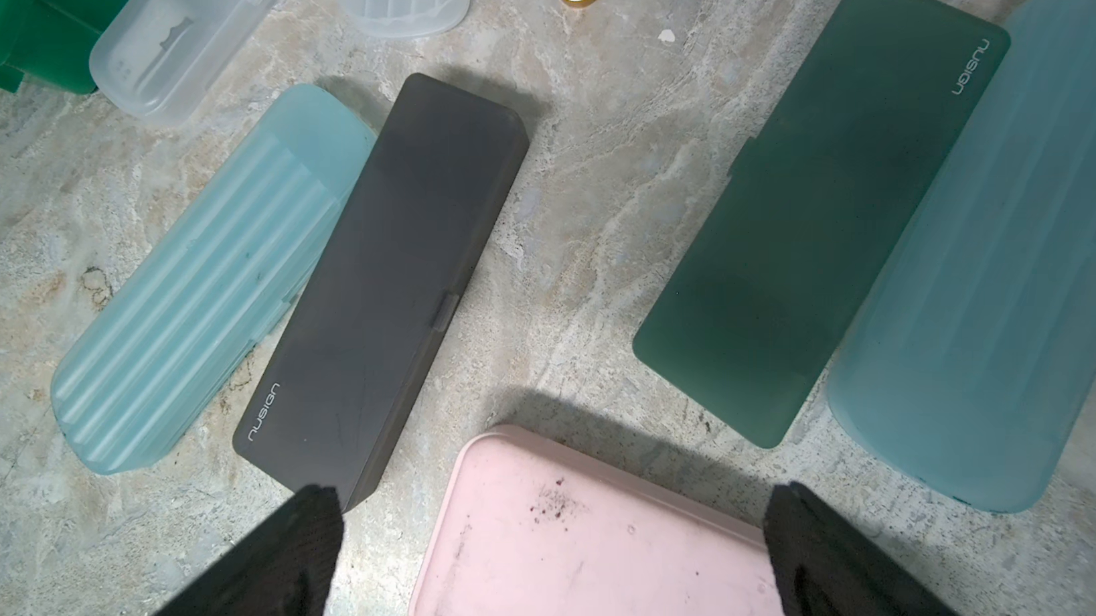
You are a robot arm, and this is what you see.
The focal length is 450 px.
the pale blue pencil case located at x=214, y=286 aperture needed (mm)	82
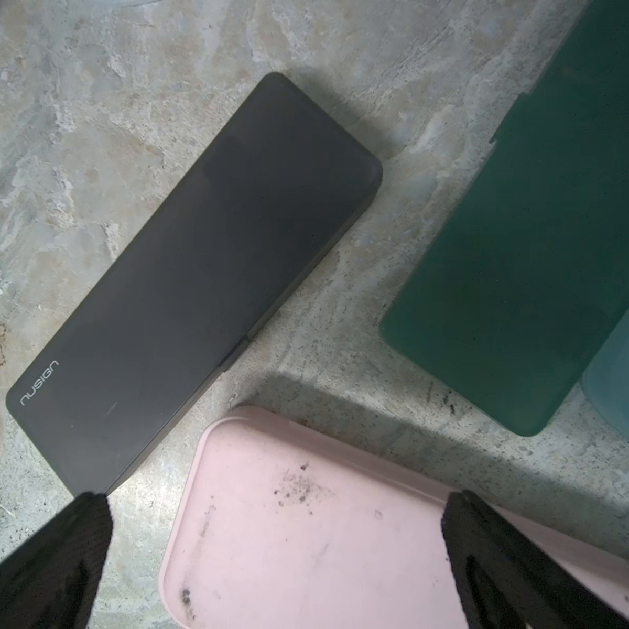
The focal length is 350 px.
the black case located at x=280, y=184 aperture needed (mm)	71
